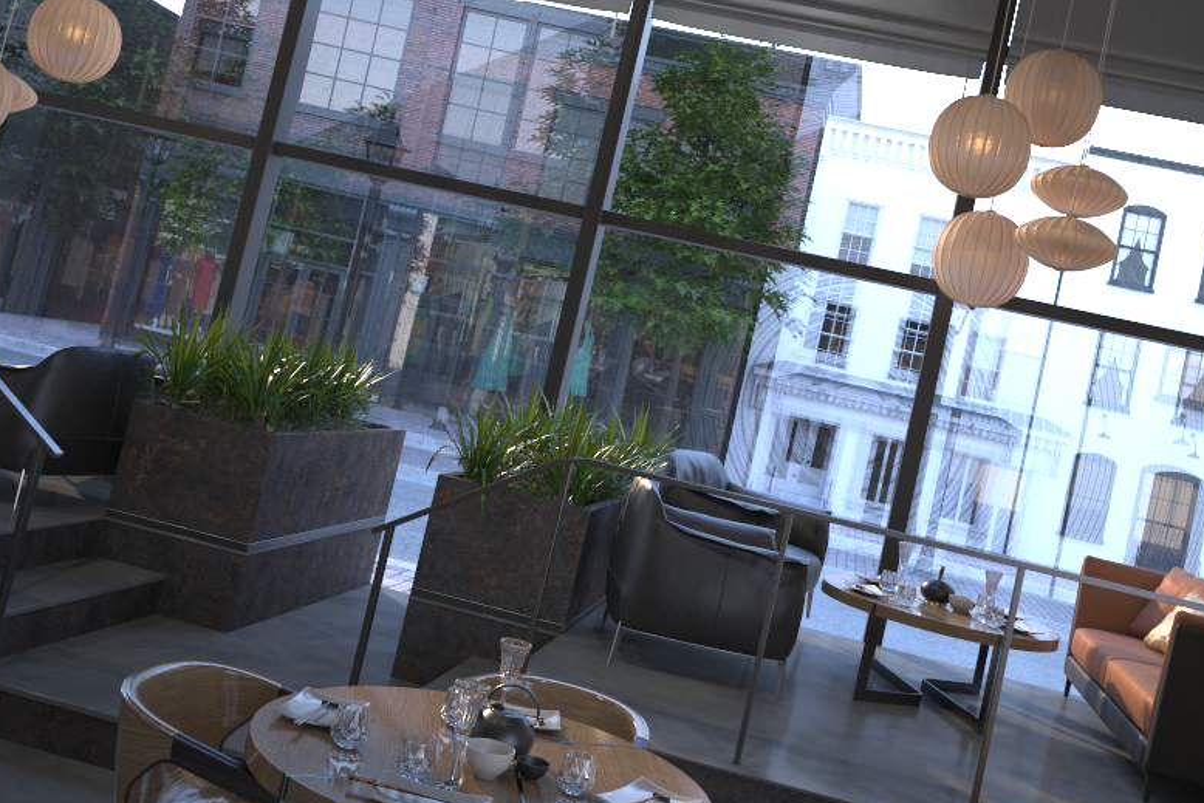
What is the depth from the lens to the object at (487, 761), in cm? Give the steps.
Edge pixels: (466, 755), (515, 755)
Actual span across the line of sight ≈ 11.3 cm
Span in pixels = 515 - 466 = 49 px
Focal length ≈ 1370 px
Depth = focal length * actual span / span in pixels = 1370 * 11.3 / 49 = 315.9 cm
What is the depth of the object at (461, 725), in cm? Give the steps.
Edge pixels: (479, 681), (444, 787)
Actual span across the line of sight ≈ 24.2 cm
Span in pixels = sqrt((479 - 444)^2 + (787 - 681)^2) = 112 px
Depth = focal length * actual span / span in pixels = 1370 * 24.2 / 112 = 296.0 cm
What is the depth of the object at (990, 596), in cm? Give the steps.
Edge pixels: (994, 570), (982, 622)
Actual span across the line of sight ≈ 23.5 cm
Span in pixels = sqrt((994 - 982)^2 + (622 - 570)^2) = 53 px
Depth = focal length * actual span / span in pixels = 1370 * 23.5 / 53 = 607.5 cm
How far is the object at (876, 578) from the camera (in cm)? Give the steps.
Edge pixels: (852, 575), (897, 582)
Actual span across the line of sight ≈ 22.1 cm
Span in pixels = sqrt((897 - 852)^2 + (582 - 575)^2) = 46 px
Depth = focal length * actual span / span in pixels = 1370 * 22.1 / 46 = 658.2 cm
